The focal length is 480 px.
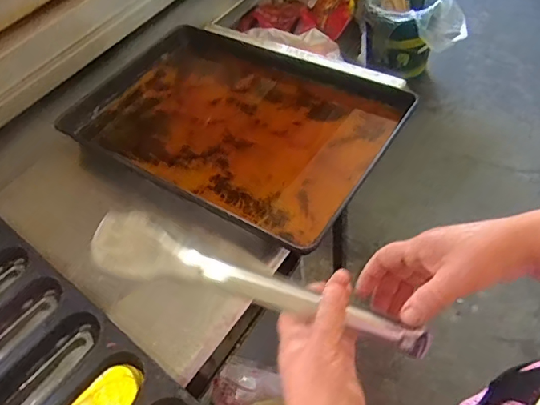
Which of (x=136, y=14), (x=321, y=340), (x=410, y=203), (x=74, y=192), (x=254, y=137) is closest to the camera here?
(x=321, y=340)

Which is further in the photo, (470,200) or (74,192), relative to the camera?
(470,200)

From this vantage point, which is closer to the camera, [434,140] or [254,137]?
[254,137]

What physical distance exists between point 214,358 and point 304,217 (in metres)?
0.284

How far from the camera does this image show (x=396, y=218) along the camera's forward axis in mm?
1717

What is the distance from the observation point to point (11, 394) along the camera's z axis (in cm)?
64.3

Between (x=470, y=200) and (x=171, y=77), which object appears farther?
(x=470, y=200)

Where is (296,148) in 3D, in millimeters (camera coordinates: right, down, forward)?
(51, -102, 901)

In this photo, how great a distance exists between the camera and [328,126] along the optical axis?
0.928 meters

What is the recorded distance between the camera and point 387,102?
3.003 ft

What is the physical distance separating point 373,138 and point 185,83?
0.445m

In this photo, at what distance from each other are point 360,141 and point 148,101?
0.462 m

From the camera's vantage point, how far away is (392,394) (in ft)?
4.325

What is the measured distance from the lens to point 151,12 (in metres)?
1.325

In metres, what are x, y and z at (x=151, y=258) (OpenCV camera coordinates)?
(-0.097, 0.046, 0.387)

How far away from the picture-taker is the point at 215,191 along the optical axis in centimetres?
84.7

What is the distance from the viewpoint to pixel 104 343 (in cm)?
63.2

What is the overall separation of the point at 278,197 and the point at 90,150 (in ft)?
1.288

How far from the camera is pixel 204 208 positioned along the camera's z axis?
83.3 centimetres

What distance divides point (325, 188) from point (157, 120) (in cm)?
39.3

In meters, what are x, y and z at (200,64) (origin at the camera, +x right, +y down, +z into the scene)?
(-0.160, -0.320, 1.103)

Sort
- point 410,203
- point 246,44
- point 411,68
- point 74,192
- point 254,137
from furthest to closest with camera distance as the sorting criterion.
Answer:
1. point 411,68
2. point 410,203
3. point 246,44
4. point 254,137
5. point 74,192

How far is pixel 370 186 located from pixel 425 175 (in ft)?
0.748
